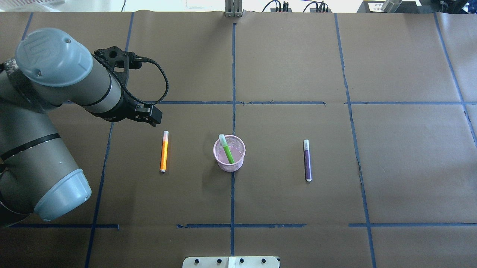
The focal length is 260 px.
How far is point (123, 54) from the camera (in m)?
0.497
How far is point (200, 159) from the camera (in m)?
0.827
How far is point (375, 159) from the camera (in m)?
0.828
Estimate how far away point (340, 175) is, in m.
0.816
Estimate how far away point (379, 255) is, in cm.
73.1
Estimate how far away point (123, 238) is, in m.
0.739
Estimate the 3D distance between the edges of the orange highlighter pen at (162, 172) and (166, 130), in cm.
13.7
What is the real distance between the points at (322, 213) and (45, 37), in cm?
75.2
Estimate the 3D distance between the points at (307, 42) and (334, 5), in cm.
37.8
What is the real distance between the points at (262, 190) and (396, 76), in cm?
64.2
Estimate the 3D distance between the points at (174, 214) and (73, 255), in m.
0.290
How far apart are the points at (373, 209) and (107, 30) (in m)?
1.118
